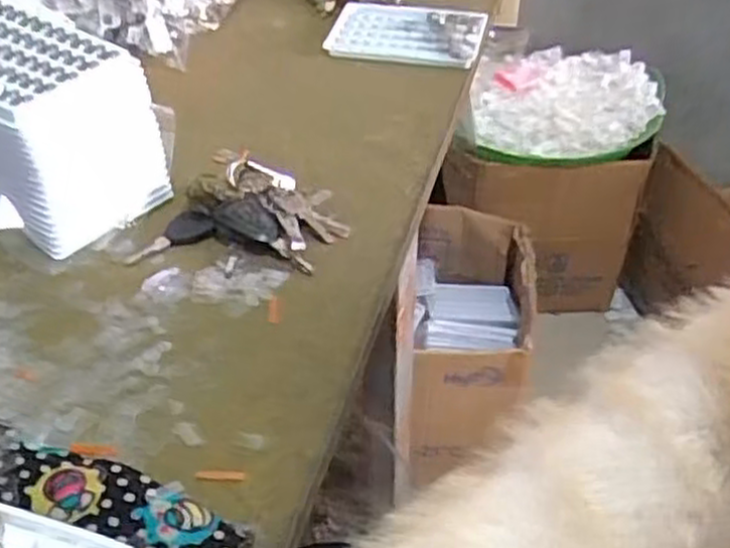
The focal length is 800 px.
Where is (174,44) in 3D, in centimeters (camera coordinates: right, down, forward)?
(-16.3, -19.4, 70.5)

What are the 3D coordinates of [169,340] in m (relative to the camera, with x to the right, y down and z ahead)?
(-0.107, 0.037, 0.436)

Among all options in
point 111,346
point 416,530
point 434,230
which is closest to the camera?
point 416,530

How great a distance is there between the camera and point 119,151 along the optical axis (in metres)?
0.506

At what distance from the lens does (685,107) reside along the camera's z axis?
135.6cm

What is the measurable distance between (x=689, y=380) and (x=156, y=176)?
0.355 metres

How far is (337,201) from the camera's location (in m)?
0.534

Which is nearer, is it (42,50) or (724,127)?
(42,50)

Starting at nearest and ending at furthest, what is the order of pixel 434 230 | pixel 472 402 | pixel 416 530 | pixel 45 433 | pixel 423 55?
pixel 416 530 → pixel 45 433 → pixel 423 55 → pixel 472 402 → pixel 434 230

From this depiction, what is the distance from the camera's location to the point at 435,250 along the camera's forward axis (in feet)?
4.110

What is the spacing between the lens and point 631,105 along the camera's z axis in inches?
52.68

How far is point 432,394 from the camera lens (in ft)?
3.362

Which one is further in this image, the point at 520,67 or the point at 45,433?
the point at 520,67

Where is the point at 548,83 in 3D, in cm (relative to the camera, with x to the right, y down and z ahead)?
(30.9, -31.8, 140.5)

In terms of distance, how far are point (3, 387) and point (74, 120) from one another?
0.529 feet

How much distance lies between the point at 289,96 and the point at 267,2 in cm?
17.6

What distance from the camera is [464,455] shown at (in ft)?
3.593

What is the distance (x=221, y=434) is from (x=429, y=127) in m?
0.312

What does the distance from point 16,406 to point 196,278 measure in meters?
0.128

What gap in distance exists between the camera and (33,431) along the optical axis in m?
0.383

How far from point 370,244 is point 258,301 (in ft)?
0.287

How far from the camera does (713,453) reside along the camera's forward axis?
1.028 feet

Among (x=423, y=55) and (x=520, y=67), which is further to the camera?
(x=520, y=67)
